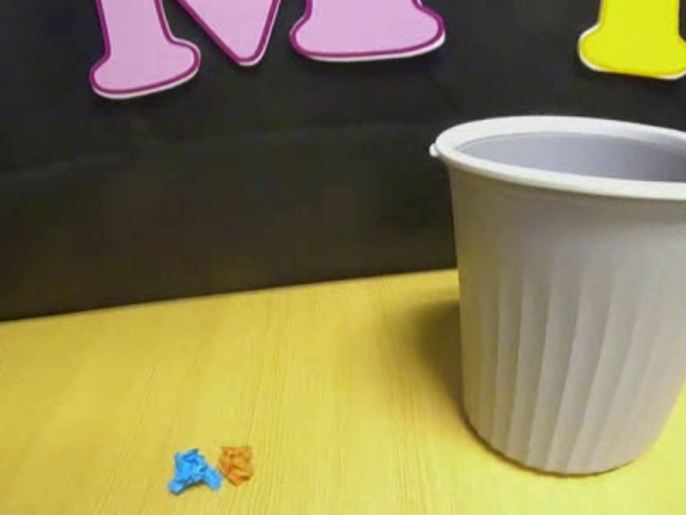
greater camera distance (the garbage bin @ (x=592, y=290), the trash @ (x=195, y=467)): trash
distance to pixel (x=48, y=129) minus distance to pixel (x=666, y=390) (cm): 18
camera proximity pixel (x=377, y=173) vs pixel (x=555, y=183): pixel (x=555, y=183)
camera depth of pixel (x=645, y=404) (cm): 33
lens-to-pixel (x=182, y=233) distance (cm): 62
